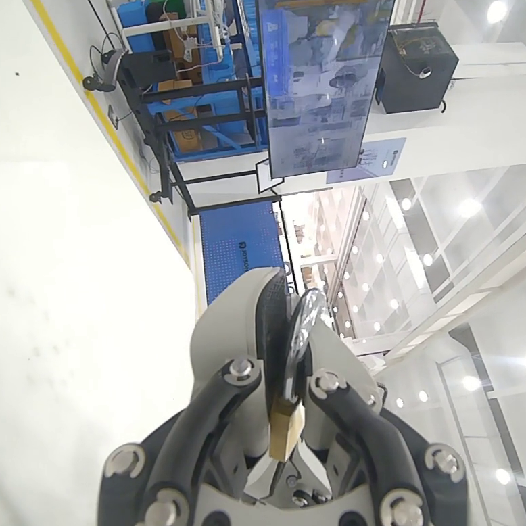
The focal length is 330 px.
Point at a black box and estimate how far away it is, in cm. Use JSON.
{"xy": [416, 69], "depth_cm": 274.4}
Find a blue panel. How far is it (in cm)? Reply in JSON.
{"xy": [241, 251], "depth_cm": 367.9}
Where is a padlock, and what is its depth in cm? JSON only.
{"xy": [283, 430], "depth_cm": 11.4}
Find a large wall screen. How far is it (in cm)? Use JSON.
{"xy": [319, 80], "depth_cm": 221.7}
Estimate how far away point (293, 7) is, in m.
1.835
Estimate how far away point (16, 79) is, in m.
0.256
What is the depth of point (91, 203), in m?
0.361
